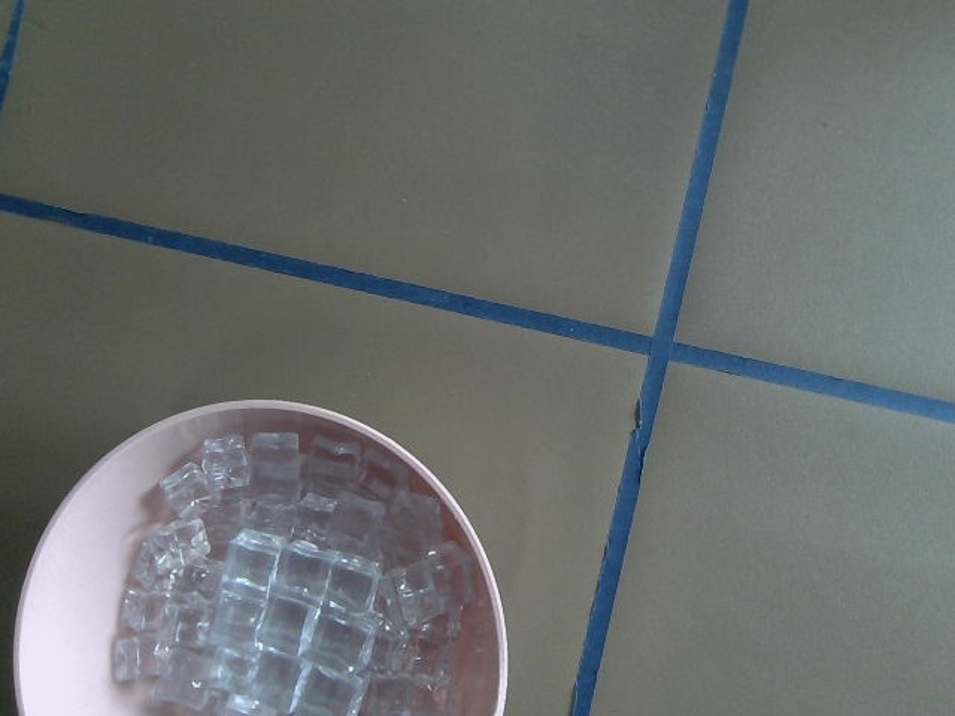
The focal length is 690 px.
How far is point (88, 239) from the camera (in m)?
0.393
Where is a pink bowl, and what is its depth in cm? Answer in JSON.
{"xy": [67, 615], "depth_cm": 30.5}
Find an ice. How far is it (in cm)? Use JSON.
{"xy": [276, 463], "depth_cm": 32.7}
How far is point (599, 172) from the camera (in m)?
0.373
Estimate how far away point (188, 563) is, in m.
0.325
